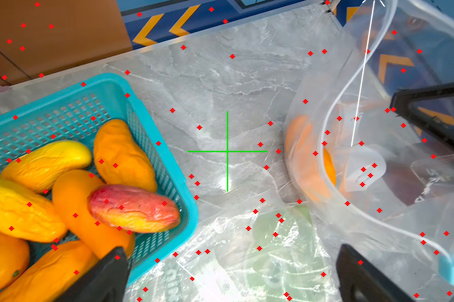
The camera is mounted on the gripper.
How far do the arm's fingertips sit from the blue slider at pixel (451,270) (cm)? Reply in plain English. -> Straight-line range from the fingertips to the blue slider at pixel (451,270): 15.2 centimeters.
